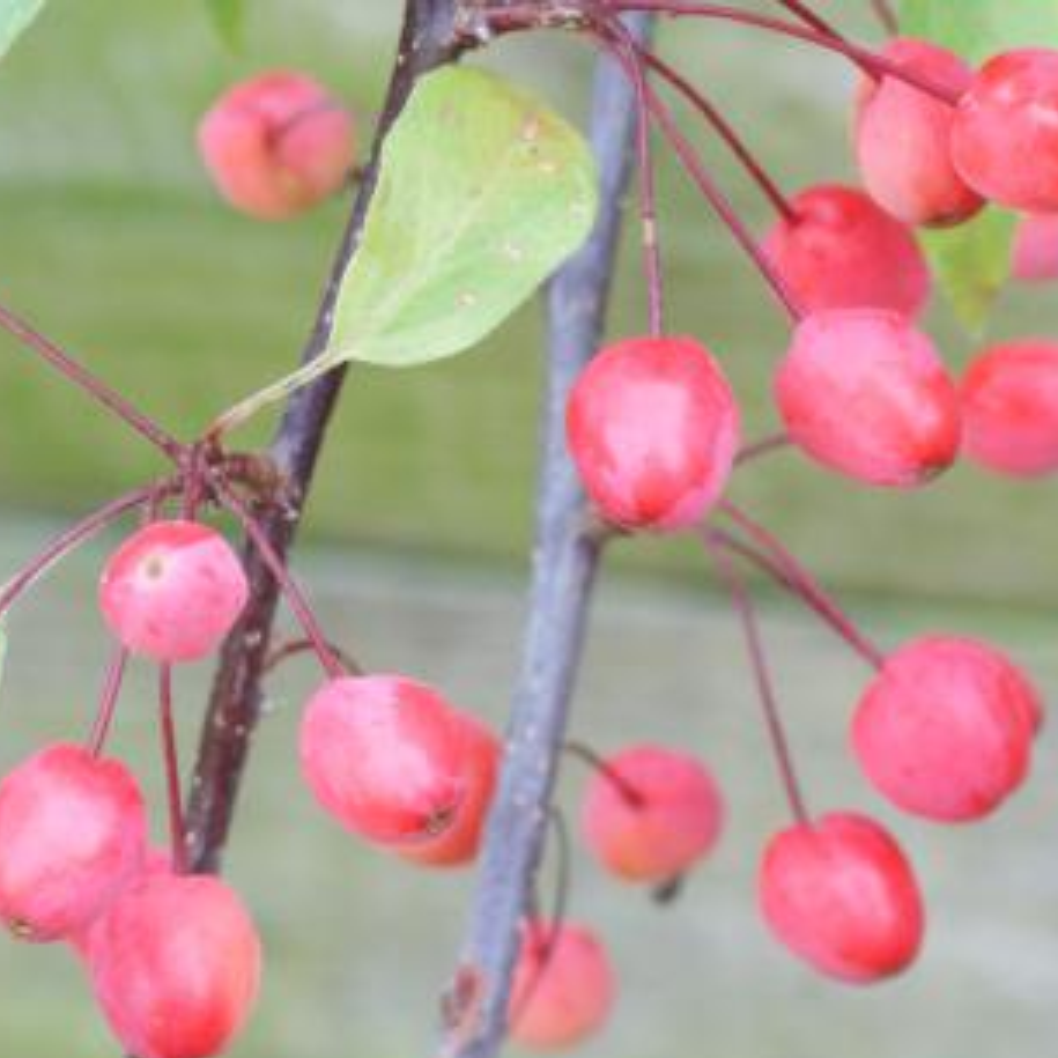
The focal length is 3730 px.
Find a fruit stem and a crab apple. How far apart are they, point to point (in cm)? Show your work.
Fruit stem: pixel (761, 678), depth ≈ 35.0 cm
Crab apple: pixel (1049, 133), depth ≈ 26.8 cm
Offset across the image ≈ 4.4 cm
Depth offset = 35.0 − 26.8 = 8.2 cm
Straight-line distance = √(offset across the image² + depth offset²) = √(4.4² + 8.2²) = 9.3 cm
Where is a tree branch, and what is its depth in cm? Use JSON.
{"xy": [546, 612], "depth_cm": 31.8}
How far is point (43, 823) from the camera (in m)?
0.277
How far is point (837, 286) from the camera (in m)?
0.306
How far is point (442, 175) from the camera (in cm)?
27.4
